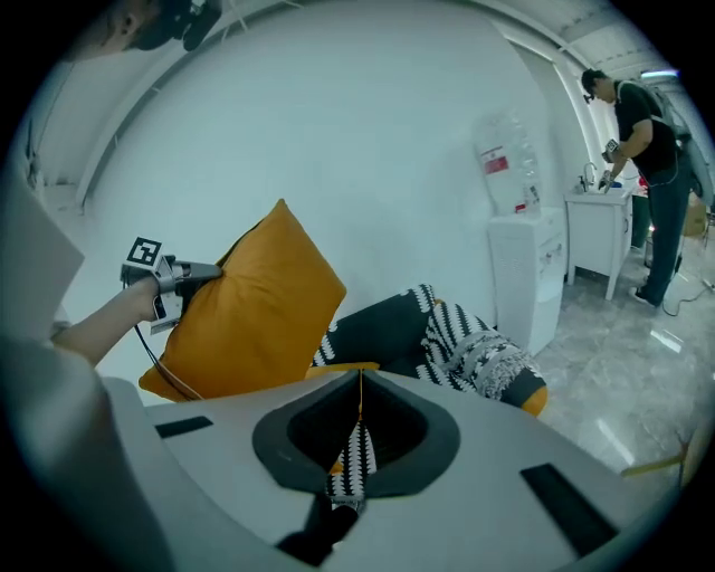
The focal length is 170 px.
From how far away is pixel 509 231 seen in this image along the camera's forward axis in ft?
2.05

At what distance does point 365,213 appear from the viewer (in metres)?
0.73

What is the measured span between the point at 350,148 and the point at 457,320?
34.80 inches

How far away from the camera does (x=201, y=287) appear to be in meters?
0.26

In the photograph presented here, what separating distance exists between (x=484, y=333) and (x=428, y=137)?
90.6 cm

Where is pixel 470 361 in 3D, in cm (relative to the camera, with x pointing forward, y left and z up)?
(48.6, -38.2, -25.6)

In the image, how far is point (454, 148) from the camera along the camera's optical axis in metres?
0.65

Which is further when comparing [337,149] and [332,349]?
[332,349]

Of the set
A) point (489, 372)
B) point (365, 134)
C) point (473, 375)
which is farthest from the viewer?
point (365, 134)

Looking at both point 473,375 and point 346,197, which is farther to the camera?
point 346,197

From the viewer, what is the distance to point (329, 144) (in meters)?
0.62

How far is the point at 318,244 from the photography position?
2.488ft

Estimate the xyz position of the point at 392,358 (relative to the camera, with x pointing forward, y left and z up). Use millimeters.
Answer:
(834, -177, -374)

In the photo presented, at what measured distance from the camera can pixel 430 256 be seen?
0.81 metres

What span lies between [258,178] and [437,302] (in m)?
1.06

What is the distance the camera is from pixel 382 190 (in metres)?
0.71

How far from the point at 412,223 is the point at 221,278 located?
76.7cm

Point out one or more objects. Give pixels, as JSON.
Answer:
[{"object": "person", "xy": [649, 134]}, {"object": "lifted cushion", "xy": [251, 302]}]
